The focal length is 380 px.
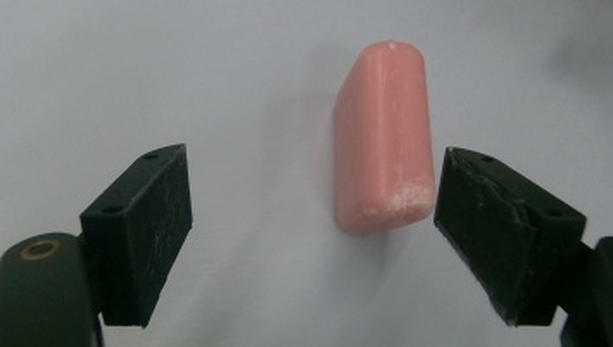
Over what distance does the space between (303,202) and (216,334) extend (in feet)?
0.24

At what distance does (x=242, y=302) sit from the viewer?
0.564 ft

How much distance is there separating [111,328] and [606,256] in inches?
6.86

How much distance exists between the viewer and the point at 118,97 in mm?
189

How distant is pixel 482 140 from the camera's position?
0.22m

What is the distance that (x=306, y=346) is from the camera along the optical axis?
0.17 meters

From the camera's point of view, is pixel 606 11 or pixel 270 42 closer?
pixel 270 42

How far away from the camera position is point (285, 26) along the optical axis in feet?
0.71

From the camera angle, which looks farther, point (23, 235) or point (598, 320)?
point (23, 235)

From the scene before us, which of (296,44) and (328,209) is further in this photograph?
(296,44)

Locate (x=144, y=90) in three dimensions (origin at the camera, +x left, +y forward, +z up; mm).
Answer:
(85, 193, 43)

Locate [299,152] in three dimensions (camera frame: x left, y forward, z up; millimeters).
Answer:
(4, 198, 11)

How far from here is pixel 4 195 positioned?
16.6 cm

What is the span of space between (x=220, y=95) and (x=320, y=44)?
0.07m

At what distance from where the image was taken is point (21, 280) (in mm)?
60

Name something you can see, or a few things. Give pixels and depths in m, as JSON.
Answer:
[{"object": "pink bar", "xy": [382, 135], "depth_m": 0.150}]

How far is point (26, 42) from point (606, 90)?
34.1cm

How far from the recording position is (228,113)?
0.647 ft
